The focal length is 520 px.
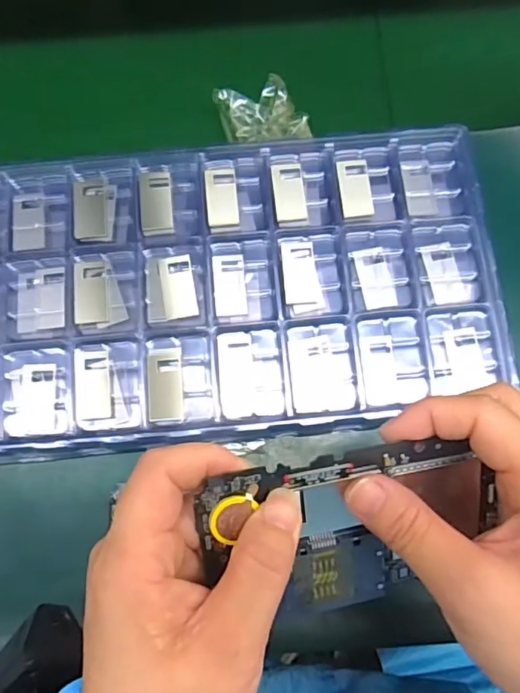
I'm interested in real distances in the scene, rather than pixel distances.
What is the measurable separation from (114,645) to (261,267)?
0.819 feet

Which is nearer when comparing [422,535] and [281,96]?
[422,535]

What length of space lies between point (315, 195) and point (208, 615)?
0.29 meters

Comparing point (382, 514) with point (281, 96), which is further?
point (281, 96)

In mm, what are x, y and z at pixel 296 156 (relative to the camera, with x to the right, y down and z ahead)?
(27, -139, 376)

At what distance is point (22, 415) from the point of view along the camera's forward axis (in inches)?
13.31

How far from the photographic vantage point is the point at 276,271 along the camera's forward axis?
35.2 cm

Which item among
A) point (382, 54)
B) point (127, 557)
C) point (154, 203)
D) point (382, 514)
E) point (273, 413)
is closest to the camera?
point (127, 557)

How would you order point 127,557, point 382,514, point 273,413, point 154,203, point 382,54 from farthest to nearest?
point 382,54, point 154,203, point 273,413, point 382,514, point 127,557

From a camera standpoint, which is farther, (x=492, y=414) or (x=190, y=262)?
(x=190, y=262)

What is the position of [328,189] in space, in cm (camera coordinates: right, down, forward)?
(4.9, -11.1, 36.6)

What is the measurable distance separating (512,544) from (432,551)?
0.03m

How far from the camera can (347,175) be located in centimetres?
36.8

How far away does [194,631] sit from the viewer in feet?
0.56

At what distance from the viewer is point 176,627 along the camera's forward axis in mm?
170

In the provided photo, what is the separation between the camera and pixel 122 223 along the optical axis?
37.1 centimetres

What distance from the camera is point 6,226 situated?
1.208 feet

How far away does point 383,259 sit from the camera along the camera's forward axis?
1.187 ft

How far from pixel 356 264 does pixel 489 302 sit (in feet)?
0.30

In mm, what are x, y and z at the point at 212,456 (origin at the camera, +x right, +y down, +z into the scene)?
(-17, 40, 188)

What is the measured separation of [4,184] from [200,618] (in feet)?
1.09

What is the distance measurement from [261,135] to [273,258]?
11.2 centimetres

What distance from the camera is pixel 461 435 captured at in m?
0.19
